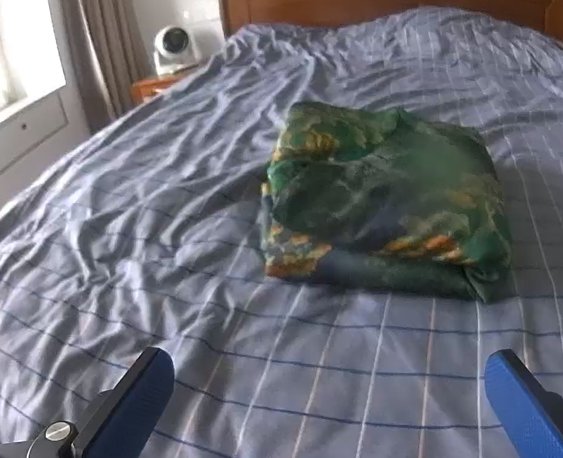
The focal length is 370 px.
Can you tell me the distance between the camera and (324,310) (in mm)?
356

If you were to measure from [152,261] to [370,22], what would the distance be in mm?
1474

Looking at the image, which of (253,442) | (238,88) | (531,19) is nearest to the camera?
(253,442)

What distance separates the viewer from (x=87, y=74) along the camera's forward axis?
1.935 meters

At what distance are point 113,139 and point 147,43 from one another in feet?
5.634

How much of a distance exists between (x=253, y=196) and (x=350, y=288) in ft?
0.826

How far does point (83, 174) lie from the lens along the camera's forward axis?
0.735 meters

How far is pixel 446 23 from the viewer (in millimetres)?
1230

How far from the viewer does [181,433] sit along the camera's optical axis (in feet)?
0.930

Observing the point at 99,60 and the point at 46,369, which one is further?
the point at 99,60

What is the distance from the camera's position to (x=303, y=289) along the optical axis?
0.386 meters

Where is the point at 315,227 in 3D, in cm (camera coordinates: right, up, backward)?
(3.4, 0.2, -36.8)

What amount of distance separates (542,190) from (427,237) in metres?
0.298

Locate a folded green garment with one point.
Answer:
[387,207]

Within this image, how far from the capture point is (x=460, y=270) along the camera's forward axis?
1.142 feet

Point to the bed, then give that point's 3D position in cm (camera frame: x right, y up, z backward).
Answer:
(330, 419), at (3.6, -15.1, -26.8)

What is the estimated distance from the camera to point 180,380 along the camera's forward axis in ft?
1.064

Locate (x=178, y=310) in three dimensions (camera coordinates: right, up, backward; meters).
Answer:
(-0.117, -0.089, -0.403)

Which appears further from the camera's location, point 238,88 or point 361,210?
point 238,88
